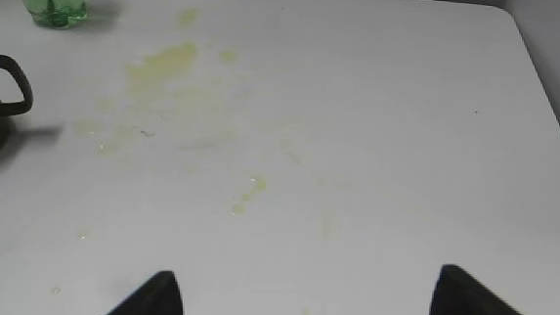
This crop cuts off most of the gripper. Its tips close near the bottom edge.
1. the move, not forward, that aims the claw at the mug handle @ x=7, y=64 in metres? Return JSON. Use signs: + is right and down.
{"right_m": -0.230, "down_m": -0.019}
